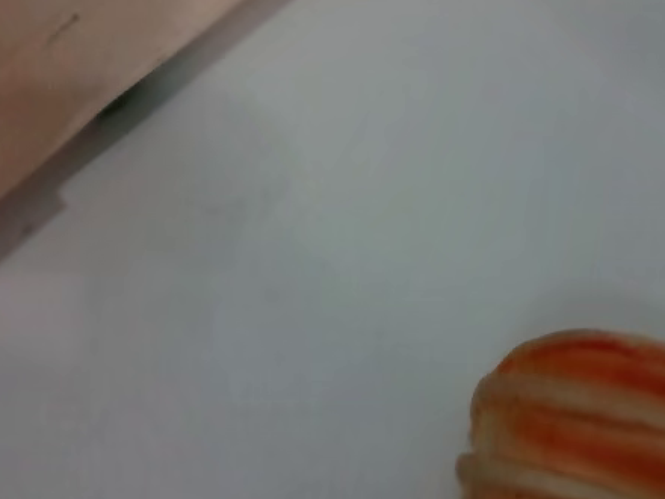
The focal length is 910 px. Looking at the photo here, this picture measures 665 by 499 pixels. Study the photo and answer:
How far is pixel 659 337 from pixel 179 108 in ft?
0.490

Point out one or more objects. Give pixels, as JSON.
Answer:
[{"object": "bread", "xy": [594, 481]}]

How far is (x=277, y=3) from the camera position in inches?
11.07

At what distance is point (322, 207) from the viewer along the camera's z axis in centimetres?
25.7

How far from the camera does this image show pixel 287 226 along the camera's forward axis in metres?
0.256

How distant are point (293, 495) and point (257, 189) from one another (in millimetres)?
85

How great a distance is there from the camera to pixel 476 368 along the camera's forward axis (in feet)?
0.786

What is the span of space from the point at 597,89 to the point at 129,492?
0.169 metres

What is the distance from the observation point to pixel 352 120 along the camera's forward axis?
26.5 centimetres

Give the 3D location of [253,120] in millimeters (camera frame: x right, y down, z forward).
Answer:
(-23, -38, 268)

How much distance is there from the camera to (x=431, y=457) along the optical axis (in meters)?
0.234

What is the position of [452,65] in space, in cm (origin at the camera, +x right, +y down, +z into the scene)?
(3.5, -5.4, 26.7)

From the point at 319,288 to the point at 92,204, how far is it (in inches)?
2.83

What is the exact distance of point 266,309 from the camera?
0.816 ft

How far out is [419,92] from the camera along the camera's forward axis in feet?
0.871
